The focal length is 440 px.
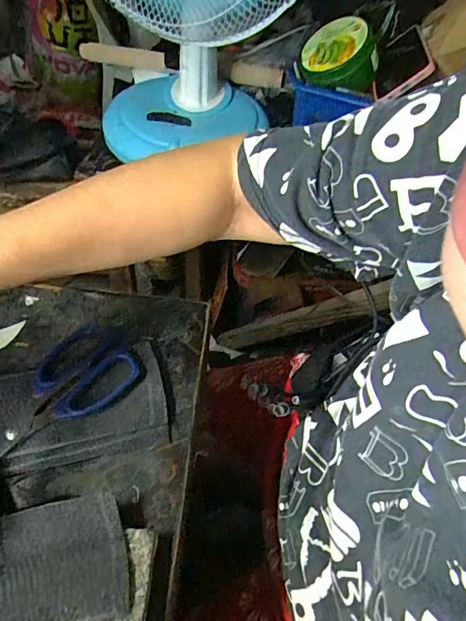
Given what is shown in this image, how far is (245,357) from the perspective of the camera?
1183 mm

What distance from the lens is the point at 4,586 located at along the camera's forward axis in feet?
0.943

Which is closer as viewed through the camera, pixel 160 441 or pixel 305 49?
pixel 160 441

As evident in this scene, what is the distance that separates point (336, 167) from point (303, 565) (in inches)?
13.20

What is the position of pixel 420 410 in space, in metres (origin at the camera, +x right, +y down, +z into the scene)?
(0.115, 0.061, 0.271)

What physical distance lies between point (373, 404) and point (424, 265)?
100 millimetres

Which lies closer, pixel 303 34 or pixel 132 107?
pixel 132 107

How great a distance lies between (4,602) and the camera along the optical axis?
0.282 metres

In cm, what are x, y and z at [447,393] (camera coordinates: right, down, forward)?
(12.3, 4.7, 25.5)

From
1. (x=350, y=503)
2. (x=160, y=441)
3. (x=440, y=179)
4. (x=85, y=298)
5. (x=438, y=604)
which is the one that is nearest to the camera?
(x=438, y=604)

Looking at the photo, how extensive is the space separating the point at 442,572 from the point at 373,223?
200 millimetres

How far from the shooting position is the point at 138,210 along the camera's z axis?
31.3cm

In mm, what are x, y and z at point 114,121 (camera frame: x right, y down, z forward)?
(-193, -309, 725)

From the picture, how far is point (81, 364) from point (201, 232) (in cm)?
16.3

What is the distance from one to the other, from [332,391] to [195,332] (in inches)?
5.97

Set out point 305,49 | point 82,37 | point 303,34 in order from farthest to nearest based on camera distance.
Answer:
point 82,37, point 303,34, point 305,49

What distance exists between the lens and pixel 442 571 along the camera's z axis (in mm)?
222

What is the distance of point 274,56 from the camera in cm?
83.4

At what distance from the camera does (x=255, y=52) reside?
0.830 metres

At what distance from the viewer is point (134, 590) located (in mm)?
294

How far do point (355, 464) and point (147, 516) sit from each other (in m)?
0.162

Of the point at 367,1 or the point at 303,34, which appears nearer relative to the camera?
the point at 367,1

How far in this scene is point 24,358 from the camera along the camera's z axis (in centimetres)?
41.3
